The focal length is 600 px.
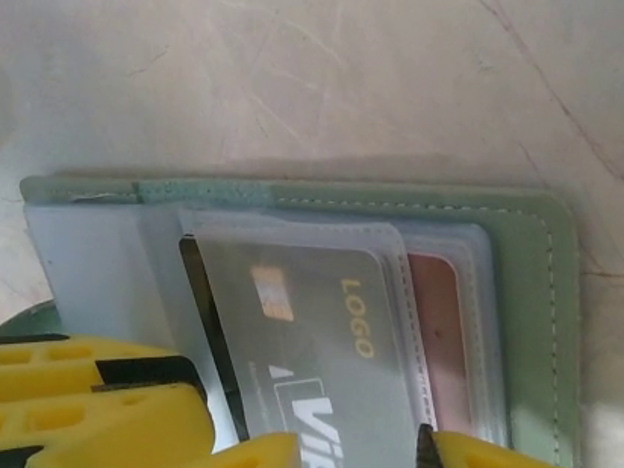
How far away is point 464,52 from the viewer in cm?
8.8

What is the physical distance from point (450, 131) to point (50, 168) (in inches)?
5.12

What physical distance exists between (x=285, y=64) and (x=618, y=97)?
0.06 m

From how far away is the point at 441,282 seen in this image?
0.301 feet

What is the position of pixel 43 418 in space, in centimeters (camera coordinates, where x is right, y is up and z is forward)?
(-5.1, -3.5, 11.5)

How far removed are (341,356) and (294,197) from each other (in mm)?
33

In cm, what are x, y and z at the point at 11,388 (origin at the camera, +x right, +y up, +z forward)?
(-6.5, -3.4, 13.3)

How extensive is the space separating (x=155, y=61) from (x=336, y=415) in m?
0.09

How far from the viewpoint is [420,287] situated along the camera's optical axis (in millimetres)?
94

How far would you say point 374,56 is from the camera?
0.10 metres

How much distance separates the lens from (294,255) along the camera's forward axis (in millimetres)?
108

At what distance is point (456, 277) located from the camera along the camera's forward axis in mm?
90

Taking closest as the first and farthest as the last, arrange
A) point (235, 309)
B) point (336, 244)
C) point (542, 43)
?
1. point (542, 43)
2. point (336, 244)
3. point (235, 309)

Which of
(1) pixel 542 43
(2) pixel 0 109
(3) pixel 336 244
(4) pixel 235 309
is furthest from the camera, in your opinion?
(2) pixel 0 109

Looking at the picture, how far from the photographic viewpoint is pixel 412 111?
0.10 m

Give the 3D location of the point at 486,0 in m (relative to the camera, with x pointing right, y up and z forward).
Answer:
(0.025, 0.033, 0.083)

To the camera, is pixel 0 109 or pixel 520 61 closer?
pixel 520 61

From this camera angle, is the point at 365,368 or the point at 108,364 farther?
the point at 108,364

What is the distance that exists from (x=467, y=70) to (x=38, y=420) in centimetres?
9.9

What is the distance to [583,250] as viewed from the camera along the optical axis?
8.7 centimetres

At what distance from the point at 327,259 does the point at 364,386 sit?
25 millimetres

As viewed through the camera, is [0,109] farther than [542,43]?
Yes

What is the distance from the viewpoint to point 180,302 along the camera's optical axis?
0.14 metres
